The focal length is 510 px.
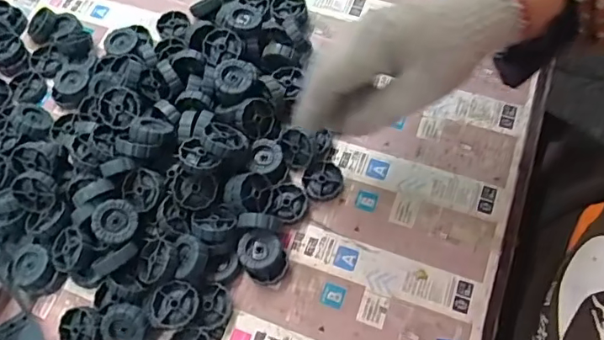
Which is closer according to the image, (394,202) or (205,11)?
(394,202)

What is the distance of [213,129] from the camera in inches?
18.66

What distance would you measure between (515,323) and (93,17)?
57.6 cm

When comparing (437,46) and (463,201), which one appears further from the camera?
(463,201)

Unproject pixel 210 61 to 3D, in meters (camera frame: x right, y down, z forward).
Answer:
(-0.094, -0.111, 0.524)

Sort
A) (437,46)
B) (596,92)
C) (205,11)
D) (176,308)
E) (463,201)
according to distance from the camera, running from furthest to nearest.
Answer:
(596,92)
(205,11)
(463,201)
(176,308)
(437,46)

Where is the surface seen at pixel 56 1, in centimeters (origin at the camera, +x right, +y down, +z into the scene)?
(-30.2, -20.7, 62.9)

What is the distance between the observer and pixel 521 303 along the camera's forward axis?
1.649 feet

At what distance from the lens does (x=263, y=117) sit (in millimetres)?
505

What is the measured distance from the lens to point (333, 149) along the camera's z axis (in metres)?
0.517

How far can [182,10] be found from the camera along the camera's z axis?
593 mm

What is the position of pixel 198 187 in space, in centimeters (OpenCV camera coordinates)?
(-9.4, 1.6, 46.3)

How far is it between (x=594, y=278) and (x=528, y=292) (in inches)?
6.11

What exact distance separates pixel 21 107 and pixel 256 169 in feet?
0.851

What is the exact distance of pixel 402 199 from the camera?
1.593 ft

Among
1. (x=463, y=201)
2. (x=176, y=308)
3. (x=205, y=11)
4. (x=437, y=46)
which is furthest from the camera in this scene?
(x=205, y=11)

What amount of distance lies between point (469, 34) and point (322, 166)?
0.628ft

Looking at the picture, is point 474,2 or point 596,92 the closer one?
point 474,2

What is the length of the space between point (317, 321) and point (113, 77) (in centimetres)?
31.9

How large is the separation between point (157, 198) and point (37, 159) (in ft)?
0.412

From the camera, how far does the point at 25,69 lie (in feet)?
1.876

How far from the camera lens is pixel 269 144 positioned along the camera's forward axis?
1.635ft

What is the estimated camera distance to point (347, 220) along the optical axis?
482 mm
